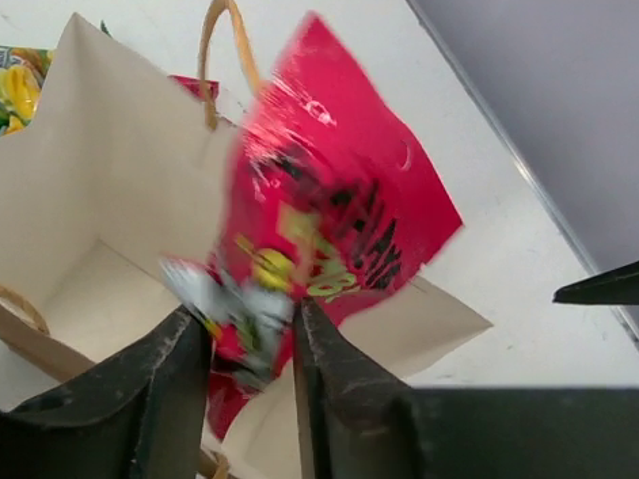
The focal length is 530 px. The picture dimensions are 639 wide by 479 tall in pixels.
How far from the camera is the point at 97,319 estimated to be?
39.7 centimetres

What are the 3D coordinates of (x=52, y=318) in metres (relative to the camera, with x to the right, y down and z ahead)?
(-0.200, 0.059, 0.380)

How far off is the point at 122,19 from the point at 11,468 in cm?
56.0

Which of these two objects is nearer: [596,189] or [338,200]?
[338,200]

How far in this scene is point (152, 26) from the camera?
52.9 centimetres

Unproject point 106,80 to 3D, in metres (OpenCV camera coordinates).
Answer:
(-0.089, -0.066, 0.216)

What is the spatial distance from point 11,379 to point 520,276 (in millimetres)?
497

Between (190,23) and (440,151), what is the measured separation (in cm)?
30.3

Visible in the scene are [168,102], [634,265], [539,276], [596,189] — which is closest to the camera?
[168,102]

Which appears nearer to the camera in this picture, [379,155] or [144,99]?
[379,155]

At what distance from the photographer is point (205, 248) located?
0.318 metres

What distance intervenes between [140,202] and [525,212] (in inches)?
18.17

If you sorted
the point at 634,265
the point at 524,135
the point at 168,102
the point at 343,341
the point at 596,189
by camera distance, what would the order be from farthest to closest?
the point at 524,135, the point at 596,189, the point at 634,265, the point at 168,102, the point at 343,341

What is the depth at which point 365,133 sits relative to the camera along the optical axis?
14.6 centimetres

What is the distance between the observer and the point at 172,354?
0.318 feet

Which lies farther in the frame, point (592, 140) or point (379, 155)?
point (592, 140)

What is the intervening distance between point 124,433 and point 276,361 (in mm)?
78

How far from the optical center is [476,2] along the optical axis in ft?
2.200

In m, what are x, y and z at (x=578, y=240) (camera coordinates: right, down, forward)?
(0.302, 0.002, 0.650)

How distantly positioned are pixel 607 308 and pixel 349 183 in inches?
22.66

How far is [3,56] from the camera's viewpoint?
0.402 m

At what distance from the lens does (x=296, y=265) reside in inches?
5.33

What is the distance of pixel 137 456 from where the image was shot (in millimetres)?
71
